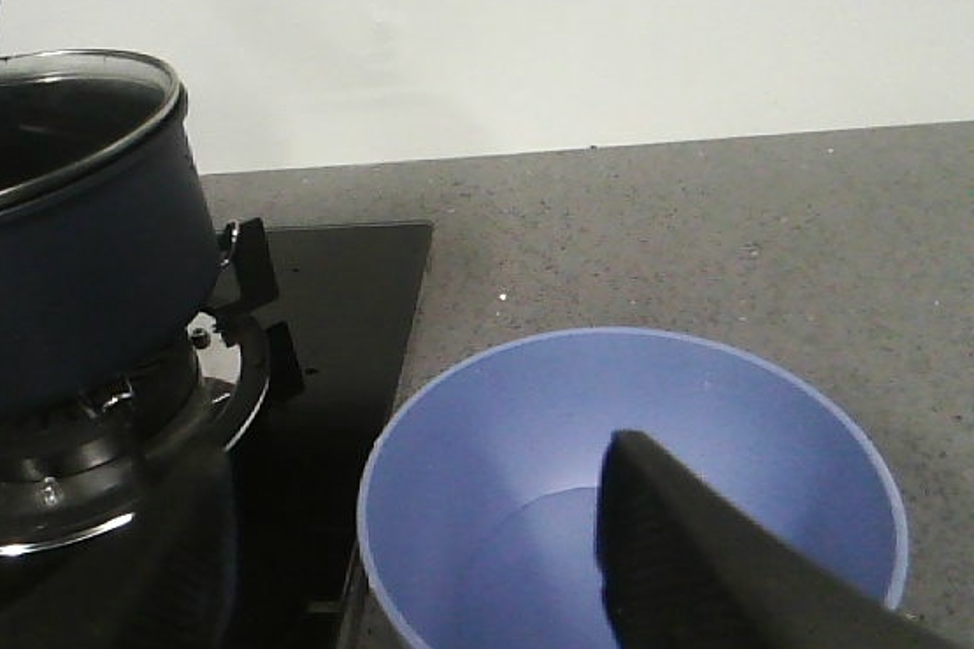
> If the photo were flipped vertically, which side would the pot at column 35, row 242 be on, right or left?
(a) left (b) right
a
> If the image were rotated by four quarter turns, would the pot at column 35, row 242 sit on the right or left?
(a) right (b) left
b
